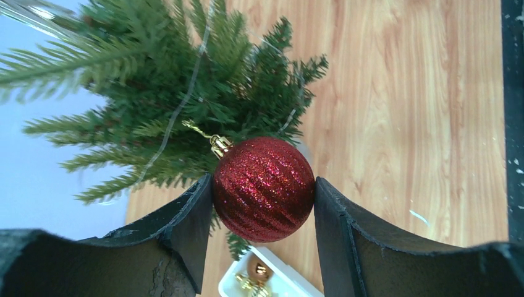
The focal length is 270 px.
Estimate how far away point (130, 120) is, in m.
0.161
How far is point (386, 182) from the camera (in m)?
0.438
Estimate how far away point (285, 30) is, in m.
0.211
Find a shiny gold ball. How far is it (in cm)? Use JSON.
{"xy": [259, 271], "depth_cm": 44.3}
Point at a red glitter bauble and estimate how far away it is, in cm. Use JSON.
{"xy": [262, 177], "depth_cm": 13.0}
